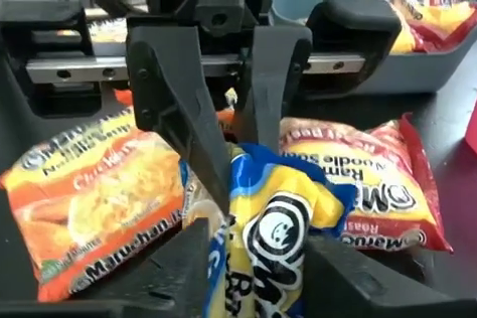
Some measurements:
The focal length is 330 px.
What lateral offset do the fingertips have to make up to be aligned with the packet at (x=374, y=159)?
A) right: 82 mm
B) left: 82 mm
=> A)
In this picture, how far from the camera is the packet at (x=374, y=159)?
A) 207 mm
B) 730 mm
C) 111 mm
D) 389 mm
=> A)
